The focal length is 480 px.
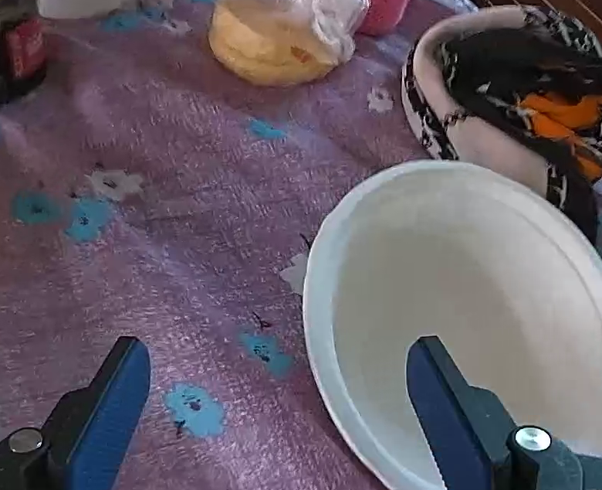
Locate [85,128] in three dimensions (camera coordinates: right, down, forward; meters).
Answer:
(-0.113, -0.060, 0.225)

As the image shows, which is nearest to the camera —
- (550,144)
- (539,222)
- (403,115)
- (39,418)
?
(39,418)

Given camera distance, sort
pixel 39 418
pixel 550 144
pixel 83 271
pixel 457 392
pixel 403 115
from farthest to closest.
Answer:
pixel 403 115 > pixel 550 144 > pixel 83 271 > pixel 39 418 > pixel 457 392

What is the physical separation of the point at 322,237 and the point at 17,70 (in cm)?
19.5

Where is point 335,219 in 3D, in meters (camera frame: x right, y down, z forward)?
(0.012, -0.009, 0.170)

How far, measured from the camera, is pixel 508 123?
25.6cm

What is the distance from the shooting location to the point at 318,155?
254 millimetres

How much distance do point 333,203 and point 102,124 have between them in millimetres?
129

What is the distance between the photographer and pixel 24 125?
8.55 inches

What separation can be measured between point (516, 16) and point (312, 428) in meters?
0.261

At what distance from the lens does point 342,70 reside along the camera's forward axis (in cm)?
29.8

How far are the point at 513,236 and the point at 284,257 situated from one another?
4.31 inches

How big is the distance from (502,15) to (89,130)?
0.837 ft

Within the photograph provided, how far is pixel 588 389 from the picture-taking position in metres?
0.176

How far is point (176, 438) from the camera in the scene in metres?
0.161

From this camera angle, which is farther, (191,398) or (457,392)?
(191,398)

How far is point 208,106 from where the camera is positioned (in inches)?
9.99

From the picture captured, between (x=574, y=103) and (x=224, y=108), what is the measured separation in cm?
21.8

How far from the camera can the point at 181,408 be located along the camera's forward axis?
166 millimetres

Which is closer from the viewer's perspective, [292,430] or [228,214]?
[292,430]

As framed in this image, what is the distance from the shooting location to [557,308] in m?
0.204

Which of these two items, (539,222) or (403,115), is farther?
(403,115)

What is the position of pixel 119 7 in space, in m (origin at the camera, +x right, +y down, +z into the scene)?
(-0.129, -0.168, 0.290)
